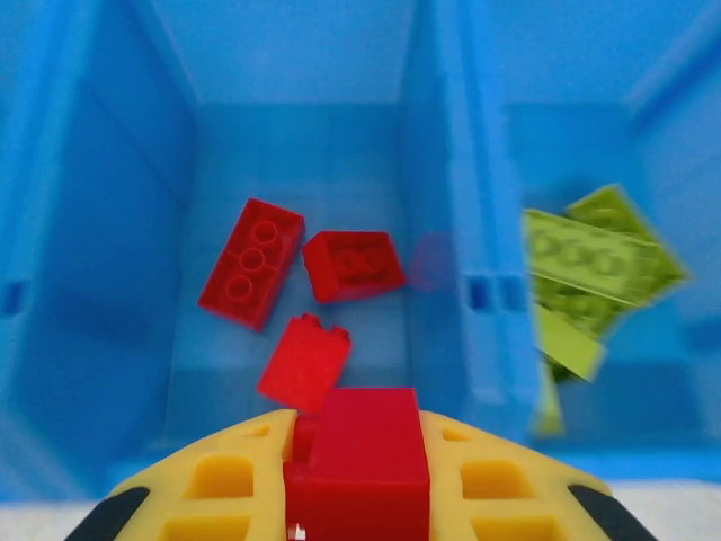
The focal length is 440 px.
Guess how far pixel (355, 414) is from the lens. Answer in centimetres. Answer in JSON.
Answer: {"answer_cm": 8}
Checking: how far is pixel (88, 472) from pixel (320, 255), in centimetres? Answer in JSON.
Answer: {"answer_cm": 13}
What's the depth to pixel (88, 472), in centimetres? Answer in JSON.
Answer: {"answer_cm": 16}
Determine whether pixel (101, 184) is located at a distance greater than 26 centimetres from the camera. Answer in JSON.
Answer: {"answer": false}
